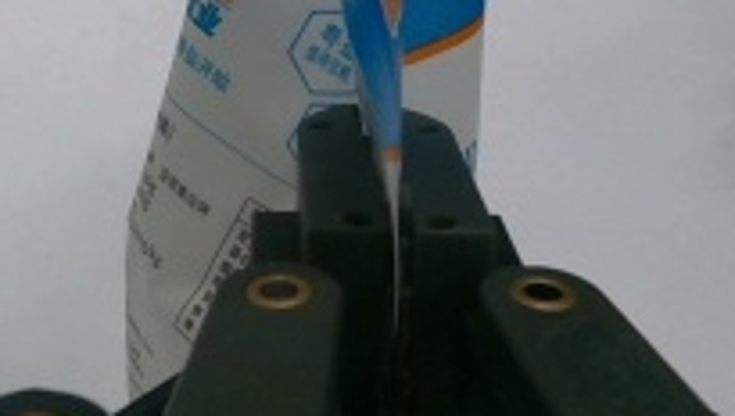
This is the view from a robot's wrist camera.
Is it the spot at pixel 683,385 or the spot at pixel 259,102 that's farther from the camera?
spot at pixel 259,102
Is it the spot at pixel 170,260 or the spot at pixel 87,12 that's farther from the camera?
spot at pixel 87,12
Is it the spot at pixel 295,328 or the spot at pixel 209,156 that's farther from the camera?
spot at pixel 209,156
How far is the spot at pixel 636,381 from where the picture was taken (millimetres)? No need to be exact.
67
